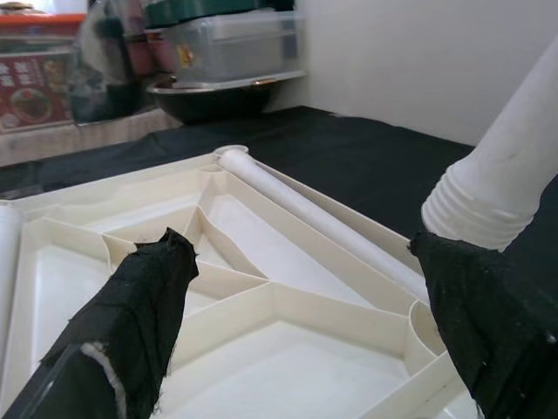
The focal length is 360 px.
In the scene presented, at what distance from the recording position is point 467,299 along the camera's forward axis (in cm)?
7.8

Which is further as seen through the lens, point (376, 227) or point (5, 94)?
point (5, 94)

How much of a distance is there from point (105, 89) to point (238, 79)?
18.48 inches

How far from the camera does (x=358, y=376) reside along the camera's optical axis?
0.743 feet

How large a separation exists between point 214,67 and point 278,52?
16.5 cm

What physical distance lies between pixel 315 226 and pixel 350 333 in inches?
4.95

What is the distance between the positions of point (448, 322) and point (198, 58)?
0.91m

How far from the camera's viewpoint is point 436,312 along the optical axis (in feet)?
0.30

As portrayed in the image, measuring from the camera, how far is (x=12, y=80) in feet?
3.14

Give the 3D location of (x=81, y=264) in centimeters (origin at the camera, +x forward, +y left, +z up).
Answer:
(35.5, 20.4, -5.4)

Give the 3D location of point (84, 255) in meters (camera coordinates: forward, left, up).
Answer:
(0.370, 0.209, -0.046)

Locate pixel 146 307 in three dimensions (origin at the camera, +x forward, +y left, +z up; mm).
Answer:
(71, 28, -19)

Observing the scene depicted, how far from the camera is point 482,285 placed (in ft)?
0.24

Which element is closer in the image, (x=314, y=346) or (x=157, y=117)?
(x=314, y=346)

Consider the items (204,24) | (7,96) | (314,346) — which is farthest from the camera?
(7,96)

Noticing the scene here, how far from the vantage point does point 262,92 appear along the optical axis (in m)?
0.88

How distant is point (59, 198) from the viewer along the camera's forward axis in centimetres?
46.2

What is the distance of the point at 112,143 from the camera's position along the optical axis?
1065 millimetres

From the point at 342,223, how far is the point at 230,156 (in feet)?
0.77

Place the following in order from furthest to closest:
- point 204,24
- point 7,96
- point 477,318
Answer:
point 7,96 → point 204,24 → point 477,318

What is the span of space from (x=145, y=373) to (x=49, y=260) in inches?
14.37

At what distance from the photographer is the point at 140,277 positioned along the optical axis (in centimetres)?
7.4
